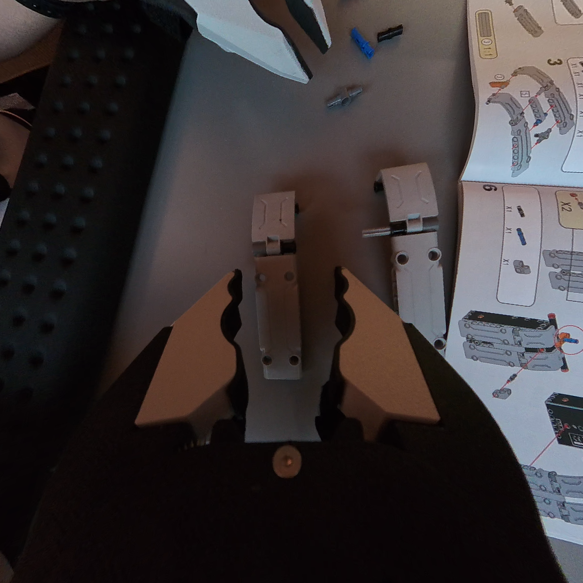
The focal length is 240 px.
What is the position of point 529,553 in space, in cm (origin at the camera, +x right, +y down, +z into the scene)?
(4.1, 4.5, 4.2)

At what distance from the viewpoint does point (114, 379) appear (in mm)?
166

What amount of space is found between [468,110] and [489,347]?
0.491ft

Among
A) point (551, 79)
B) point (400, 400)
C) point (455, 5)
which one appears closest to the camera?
point (400, 400)

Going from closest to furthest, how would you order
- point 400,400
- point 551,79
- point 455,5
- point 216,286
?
point 400,400 → point 216,286 → point 551,79 → point 455,5

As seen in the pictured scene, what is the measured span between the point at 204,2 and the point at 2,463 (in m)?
0.275

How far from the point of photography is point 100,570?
0.124ft

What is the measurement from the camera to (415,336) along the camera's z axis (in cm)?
8.6

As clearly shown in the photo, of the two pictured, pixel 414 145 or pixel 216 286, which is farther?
pixel 414 145

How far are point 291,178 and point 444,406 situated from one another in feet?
0.510

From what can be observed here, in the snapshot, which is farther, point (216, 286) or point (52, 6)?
point (52, 6)

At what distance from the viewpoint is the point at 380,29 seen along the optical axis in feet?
0.572

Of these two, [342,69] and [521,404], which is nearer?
[521,404]

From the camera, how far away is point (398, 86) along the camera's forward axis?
0.167m

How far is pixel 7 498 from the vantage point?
14.2 centimetres

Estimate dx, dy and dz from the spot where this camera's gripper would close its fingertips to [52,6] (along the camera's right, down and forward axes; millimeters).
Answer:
(-181, -204, 33)

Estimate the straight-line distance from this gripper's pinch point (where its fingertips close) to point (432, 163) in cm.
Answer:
11.5

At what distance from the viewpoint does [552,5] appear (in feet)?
0.511

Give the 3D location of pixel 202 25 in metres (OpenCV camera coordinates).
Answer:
(-0.045, -0.134, 0.123)

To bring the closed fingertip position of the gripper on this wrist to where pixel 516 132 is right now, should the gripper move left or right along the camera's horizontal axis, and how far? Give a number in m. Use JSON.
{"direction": "right", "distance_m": 0.126}

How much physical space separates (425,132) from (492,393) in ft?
0.533

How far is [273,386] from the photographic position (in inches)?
5.97

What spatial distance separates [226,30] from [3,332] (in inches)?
8.82

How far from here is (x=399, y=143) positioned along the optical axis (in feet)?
0.529

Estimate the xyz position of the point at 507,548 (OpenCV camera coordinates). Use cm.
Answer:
(3.7, 4.4, 4.1)

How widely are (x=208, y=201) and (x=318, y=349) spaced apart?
0.420 feet

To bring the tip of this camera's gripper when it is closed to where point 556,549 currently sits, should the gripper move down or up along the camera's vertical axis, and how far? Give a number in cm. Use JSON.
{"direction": "down", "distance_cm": 14.1}
